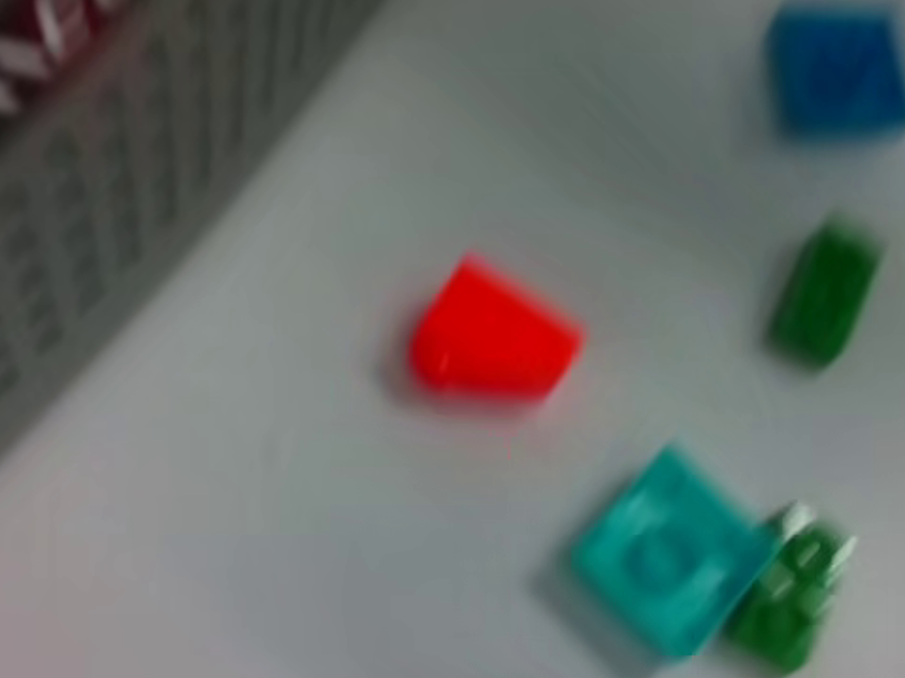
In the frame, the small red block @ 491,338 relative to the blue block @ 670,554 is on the left.
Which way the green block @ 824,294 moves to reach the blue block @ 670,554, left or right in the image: left.
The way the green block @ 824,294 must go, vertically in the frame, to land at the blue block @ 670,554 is down.
